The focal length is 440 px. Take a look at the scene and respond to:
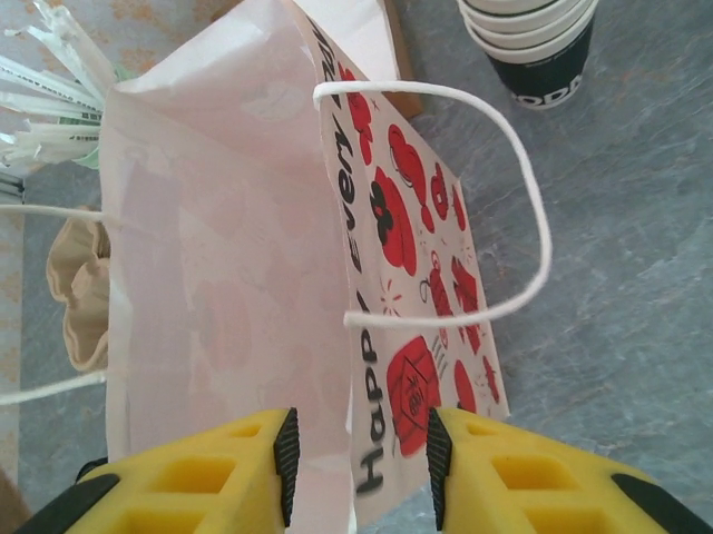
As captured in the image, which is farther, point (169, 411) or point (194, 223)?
point (194, 223)

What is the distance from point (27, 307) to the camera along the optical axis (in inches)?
28.02

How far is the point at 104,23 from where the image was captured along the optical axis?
545mm

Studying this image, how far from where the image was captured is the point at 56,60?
585 mm

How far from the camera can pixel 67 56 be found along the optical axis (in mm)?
352

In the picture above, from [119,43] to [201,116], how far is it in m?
0.45

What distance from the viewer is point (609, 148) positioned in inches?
13.70

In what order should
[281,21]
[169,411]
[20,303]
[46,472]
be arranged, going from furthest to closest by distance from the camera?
[20,303] > [46,472] > [169,411] > [281,21]

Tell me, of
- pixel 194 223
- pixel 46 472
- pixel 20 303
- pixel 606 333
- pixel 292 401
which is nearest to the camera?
pixel 194 223

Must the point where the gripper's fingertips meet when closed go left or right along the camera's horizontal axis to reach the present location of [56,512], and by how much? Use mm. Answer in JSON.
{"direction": "left", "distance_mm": 39}

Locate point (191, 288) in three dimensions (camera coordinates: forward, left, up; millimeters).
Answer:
(244, 95, -14)

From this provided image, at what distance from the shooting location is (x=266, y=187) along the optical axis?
322 mm

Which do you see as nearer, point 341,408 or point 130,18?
point 341,408

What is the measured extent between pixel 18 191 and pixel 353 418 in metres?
0.96

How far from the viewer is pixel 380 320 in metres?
0.14

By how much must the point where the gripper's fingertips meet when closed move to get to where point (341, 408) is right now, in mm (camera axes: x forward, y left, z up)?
(245, 16, -78)

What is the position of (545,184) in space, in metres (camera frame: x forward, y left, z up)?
(0.367, -0.156, 0.067)

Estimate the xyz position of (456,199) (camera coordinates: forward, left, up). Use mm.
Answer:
(373, -81, 55)

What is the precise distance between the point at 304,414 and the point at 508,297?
0.19m

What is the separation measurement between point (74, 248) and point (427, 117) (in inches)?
17.84

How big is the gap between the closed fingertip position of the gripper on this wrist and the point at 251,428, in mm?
25

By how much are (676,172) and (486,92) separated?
0.560ft

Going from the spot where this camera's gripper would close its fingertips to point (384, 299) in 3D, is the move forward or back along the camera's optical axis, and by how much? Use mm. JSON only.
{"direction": "forward", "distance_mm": 90}

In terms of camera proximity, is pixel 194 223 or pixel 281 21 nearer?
pixel 281 21

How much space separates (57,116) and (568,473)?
0.55 m

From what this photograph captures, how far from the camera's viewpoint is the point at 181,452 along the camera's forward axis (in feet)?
0.23

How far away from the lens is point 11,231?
811 mm
